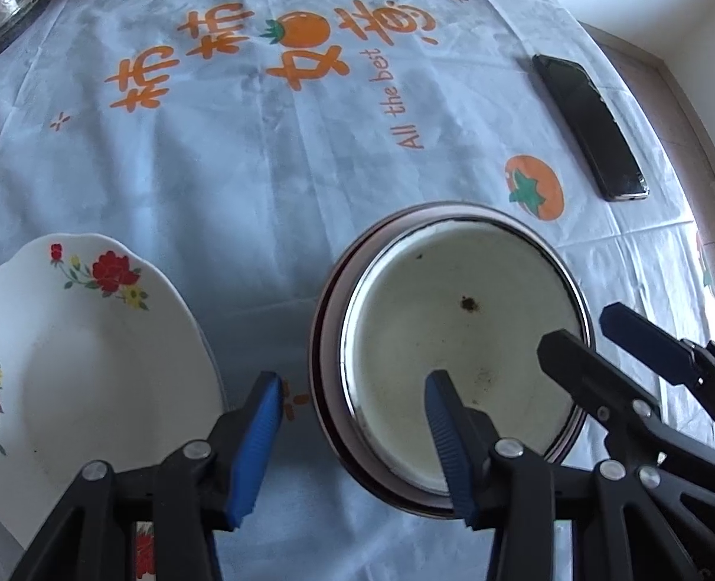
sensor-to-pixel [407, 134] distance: 22.1 centimetres
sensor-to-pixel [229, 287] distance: 18.1 centimetres
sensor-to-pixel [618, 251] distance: 22.8 centimetres
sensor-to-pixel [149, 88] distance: 20.4 centimetres
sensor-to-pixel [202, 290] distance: 17.9 centimetres
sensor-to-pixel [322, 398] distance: 11.6 centimetres
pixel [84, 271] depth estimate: 13.7 centimetres
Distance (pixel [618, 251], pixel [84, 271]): 34.9 centimetres
